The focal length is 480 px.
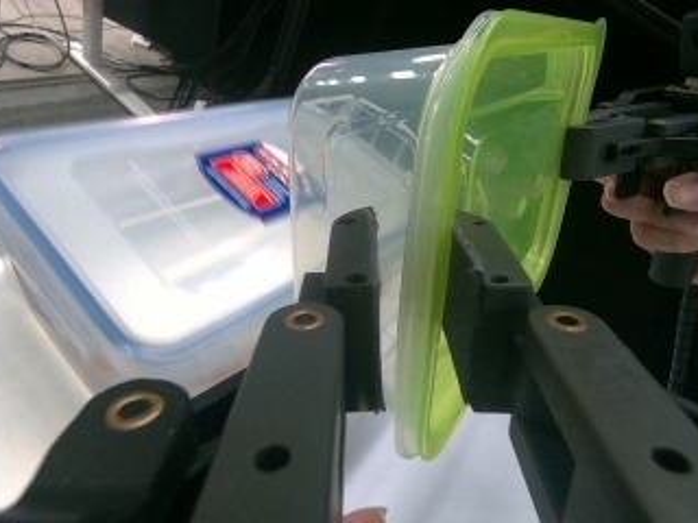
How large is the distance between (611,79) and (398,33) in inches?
24.10

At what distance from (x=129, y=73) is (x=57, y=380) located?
78.33 inches

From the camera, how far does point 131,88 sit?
1.961m

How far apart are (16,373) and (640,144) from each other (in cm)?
45.2

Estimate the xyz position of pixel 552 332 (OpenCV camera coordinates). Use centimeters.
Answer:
(3.2, 1.1, 7.3)

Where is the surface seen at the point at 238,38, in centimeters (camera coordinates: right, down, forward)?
(-39.8, -81.4, 174.4)

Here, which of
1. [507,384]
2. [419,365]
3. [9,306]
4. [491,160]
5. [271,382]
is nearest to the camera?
[271,382]

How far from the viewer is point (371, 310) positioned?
0.274ft

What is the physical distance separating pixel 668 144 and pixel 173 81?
226.7 centimetres

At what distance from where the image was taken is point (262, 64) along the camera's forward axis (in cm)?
174.3

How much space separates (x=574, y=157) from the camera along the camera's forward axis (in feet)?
0.655

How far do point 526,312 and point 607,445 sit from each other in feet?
0.105

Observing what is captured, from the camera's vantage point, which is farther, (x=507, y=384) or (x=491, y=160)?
(x=491, y=160)

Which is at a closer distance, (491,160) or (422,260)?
(422,260)

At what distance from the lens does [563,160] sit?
0.666ft

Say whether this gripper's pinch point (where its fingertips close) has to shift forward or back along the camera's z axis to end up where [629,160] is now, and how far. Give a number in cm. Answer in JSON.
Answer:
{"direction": "forward", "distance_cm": 9.3}

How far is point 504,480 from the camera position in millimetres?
489

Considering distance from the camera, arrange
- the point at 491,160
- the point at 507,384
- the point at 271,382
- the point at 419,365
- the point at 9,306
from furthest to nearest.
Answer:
the point at 9,306
the point at 491,160
the point at 419,365
the point at 507,384
the point at 271,382

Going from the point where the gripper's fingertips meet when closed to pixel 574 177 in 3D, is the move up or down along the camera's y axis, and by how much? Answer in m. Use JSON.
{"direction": "up", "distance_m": 0.039}

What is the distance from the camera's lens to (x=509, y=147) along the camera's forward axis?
0.187 meters

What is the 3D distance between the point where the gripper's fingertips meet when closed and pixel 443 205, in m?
0.020

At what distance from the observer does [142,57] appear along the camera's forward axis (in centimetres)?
216.5

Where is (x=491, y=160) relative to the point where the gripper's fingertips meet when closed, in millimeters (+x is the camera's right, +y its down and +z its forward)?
(39, -42, 72)

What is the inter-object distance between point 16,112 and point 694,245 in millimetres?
1956

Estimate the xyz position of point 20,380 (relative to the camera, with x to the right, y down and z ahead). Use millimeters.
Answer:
(-255, 93, 382)

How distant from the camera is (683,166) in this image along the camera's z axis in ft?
0.692

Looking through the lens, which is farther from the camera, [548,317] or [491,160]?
[491,160]
